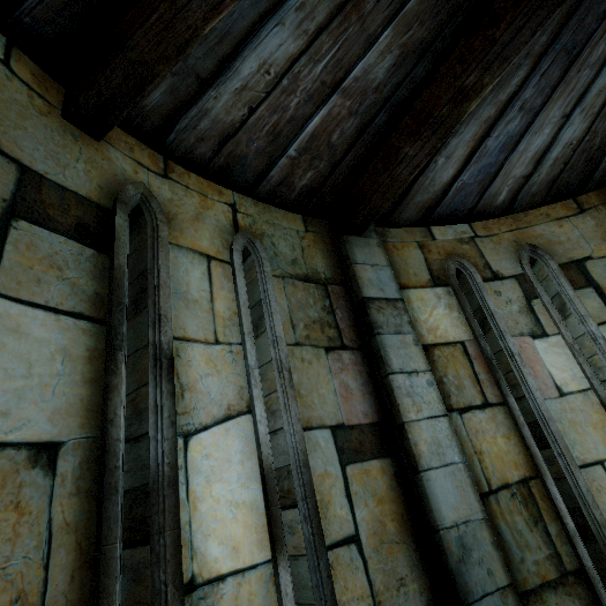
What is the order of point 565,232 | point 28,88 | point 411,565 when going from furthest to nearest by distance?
point 565,232 > point 411,565 > point 28,88

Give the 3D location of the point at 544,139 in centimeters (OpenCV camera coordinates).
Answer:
(227, -155, 353)

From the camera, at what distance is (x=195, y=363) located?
218cm

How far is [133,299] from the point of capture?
88.1 inches

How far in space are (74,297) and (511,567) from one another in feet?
11.2

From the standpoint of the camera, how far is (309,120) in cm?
280

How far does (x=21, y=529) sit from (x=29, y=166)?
1605 mm

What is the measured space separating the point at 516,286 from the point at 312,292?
2.42 m

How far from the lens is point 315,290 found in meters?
3.31

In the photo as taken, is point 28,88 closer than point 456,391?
Yes

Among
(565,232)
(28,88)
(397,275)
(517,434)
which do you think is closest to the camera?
(28,88)

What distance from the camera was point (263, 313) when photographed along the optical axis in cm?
281

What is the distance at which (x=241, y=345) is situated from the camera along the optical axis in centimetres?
251

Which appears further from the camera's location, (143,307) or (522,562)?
(522,562)

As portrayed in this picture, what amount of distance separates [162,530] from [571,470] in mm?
3329

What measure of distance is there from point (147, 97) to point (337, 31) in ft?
4.26

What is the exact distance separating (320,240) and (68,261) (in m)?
2.36

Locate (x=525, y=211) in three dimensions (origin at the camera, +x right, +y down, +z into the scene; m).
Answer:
(2.70, -1.11, 4.56)

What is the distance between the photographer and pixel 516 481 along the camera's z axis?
10.3ft

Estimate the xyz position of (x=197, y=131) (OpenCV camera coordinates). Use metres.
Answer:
(-0.78, -1.27, 2.68)

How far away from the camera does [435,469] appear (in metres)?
2.80

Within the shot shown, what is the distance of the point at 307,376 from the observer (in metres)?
2.77

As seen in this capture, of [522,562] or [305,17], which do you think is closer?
[305,17]
